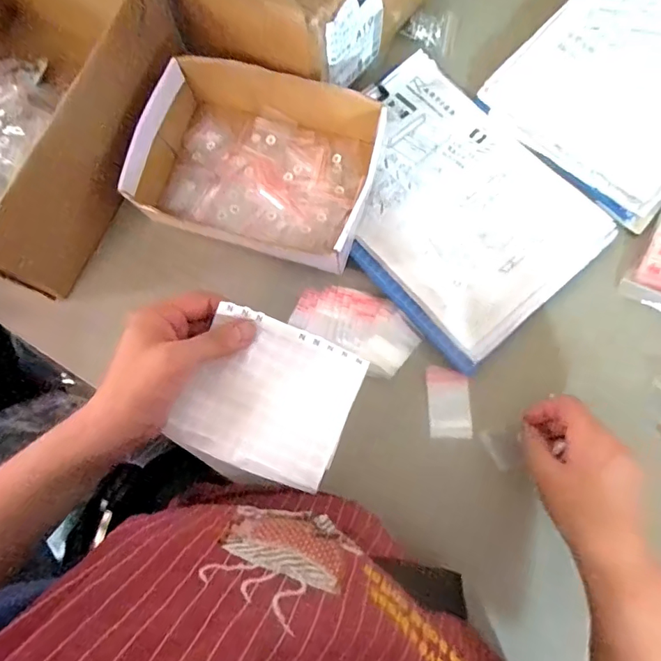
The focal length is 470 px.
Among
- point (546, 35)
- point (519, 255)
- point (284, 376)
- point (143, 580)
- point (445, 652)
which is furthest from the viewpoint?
point (546, 35)

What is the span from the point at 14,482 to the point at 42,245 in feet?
0.753

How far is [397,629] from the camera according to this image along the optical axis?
252 millimetres

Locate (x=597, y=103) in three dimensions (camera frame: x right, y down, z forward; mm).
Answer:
(293, -249, 514)

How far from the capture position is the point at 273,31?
0.431 m

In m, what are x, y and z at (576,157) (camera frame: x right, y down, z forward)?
(0.264, -0.186, 0.504)

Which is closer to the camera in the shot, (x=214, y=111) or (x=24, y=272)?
(x=24, y=272)

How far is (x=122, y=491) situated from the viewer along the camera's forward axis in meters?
0.479

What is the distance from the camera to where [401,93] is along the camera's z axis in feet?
1.745

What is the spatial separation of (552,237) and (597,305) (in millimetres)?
83

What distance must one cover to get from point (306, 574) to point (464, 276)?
1.075 ft

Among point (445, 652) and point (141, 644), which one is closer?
point (141, 644)

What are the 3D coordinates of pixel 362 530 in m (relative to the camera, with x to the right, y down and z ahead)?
(0.023, 0.148, 0.346)

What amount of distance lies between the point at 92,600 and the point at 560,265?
470mm

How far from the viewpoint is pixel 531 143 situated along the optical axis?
0.513 m

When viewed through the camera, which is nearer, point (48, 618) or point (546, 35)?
point (48, 618)

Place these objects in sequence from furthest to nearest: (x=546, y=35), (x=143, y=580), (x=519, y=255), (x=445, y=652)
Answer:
(x=546, y=35) > (x=519, y=255) > (x=445, y=652) > (x=143, y=580)

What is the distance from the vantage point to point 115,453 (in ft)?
1.068

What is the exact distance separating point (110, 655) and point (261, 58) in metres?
0.486

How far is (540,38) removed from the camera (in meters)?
0.534

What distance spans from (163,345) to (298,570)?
0.556 feet

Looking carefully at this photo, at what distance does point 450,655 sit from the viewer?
10.42 inches

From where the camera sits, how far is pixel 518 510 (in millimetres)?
459
